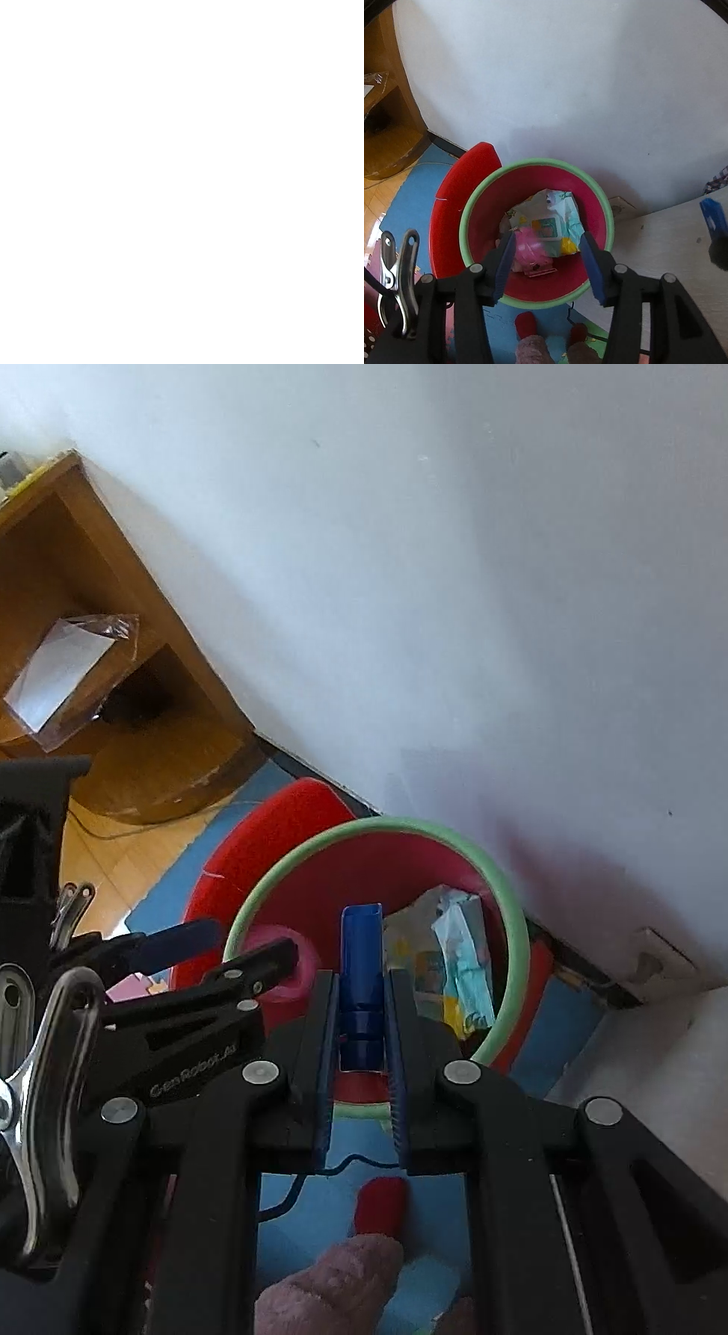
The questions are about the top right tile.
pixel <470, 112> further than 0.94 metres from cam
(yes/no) no
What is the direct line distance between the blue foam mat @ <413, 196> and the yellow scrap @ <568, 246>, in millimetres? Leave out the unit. 730
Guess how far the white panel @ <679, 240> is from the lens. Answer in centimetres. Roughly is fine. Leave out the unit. 27
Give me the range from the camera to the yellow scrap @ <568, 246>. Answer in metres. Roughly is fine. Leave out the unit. 0.33
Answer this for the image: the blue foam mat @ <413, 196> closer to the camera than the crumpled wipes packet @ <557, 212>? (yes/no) no
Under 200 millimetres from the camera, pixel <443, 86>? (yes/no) no
